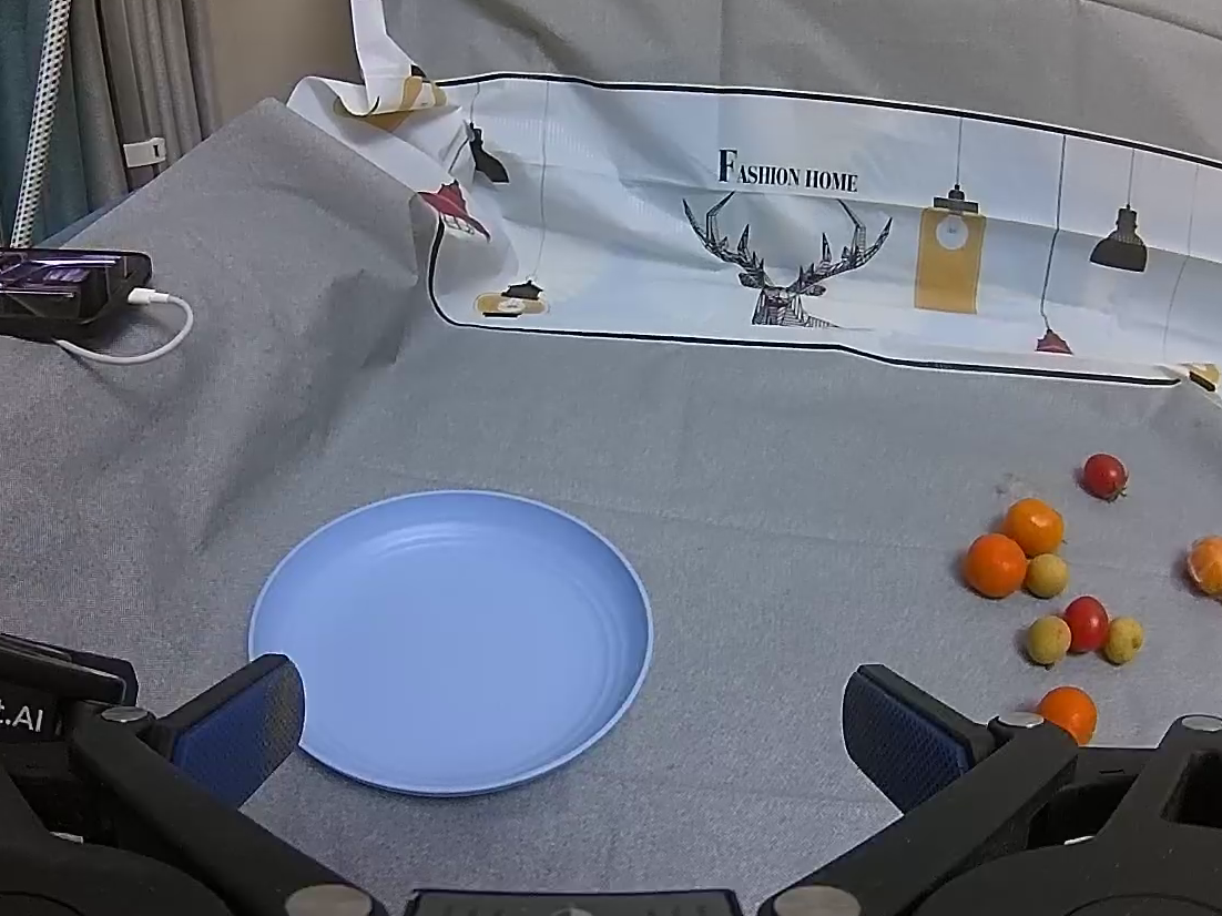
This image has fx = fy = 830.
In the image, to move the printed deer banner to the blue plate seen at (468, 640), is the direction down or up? down
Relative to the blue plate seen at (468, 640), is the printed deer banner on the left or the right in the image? right
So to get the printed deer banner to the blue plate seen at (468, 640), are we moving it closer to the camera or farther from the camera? closer
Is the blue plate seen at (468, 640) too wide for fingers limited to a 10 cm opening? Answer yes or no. yes
